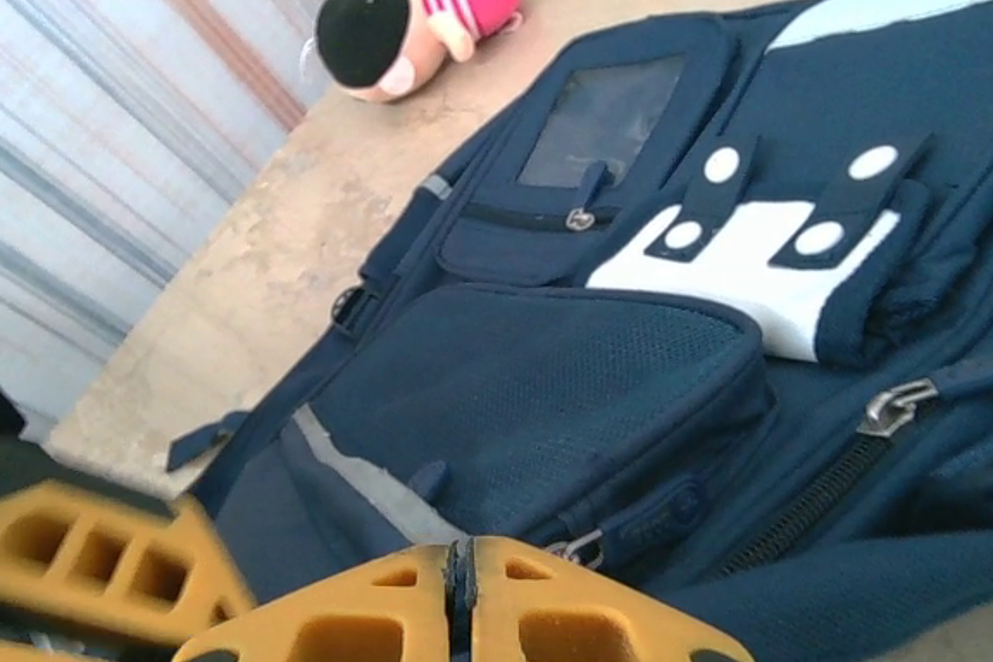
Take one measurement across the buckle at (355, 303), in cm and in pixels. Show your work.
Actual span: about 2.9 cm
Endpoints: (340, 328), (366, 288)
Apparent span = sqrt((366 - 340)^2 + (328 - 288)^2) = 48 px
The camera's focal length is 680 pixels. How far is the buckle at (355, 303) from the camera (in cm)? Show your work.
Depth = focal length * actual span / apparent span = 680 * 2.9 / 48 = 41.1 cm
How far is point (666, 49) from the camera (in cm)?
34.8
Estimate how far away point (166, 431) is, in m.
0.513
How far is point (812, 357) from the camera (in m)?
0.202
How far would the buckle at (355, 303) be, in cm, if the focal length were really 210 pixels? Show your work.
Depth = focal length * actual span / apparent span = 210 * 2.9 / 48 = 12.7 cm
